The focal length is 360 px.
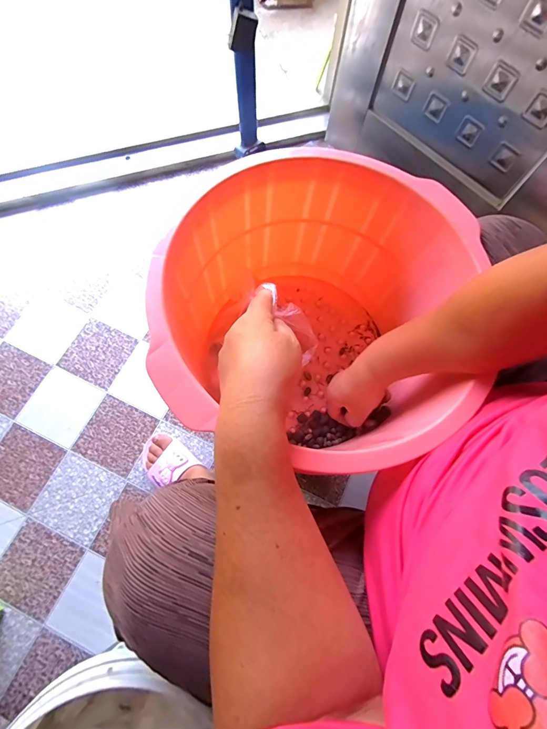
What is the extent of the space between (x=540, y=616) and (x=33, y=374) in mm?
918

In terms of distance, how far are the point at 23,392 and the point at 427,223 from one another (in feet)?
2.77

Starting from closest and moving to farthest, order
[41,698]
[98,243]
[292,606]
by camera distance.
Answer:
[292,606], [41,698], [98,243]

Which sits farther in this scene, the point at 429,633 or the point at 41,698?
the point at 41,698

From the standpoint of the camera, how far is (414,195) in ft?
1.35

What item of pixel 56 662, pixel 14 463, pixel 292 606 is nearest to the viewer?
pixel 292 606

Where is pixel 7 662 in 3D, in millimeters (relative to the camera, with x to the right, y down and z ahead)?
(-465, 522, 625)

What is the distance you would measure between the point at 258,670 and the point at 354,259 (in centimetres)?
49.4

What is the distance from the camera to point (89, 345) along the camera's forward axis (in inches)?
32.44

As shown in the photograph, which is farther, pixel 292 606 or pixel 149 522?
pixel 149 522

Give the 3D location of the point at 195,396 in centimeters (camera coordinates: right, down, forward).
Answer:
(-6.9, 2.8, 31.6)

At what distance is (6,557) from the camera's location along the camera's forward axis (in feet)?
2.23

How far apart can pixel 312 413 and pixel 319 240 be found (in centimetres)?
25.7

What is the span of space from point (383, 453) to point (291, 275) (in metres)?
0.38

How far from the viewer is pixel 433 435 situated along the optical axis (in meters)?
0.32

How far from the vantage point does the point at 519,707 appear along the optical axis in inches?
4.98

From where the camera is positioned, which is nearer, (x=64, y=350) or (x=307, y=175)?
(x=307, y=175)

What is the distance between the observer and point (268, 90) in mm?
1429

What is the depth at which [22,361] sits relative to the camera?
80.2 cm

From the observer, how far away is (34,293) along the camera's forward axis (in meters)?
0.86

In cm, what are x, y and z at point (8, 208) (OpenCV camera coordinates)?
(-67.7, -39.9, 91.3)

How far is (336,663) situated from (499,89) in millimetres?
892

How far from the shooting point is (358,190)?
1.455 feet
